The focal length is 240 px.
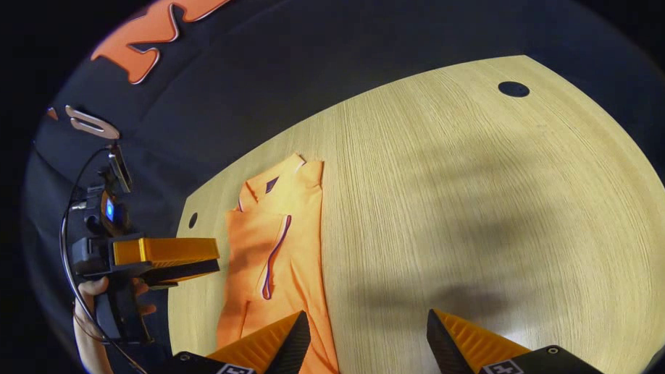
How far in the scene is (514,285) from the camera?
0.143 m

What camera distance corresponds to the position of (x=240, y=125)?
508mm

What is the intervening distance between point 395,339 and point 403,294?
0.179 feet

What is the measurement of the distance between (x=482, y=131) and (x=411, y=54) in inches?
9.23

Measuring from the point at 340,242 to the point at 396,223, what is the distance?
75 mm

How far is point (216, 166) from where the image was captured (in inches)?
24.87

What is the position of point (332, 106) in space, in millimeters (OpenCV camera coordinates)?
(-5, -208, 502)

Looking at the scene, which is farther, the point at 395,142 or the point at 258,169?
the point at 258,169

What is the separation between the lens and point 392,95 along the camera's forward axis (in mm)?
411

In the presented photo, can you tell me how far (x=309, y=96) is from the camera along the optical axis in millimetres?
463

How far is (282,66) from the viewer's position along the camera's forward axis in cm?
37.7

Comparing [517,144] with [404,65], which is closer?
[517,144]

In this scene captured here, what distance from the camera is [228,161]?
627mm

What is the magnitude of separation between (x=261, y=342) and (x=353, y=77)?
1.579 ft

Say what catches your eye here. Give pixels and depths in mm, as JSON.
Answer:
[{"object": "shirt", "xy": [281, 272], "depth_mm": 299}]

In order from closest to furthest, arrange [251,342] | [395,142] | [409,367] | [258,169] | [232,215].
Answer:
[251,342]
[409,367]
[395,142]
[232,215]
[258,169]

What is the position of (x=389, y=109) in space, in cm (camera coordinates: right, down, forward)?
(9.7, -16.1, 39.0)

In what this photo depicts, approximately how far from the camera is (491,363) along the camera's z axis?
0.168ft
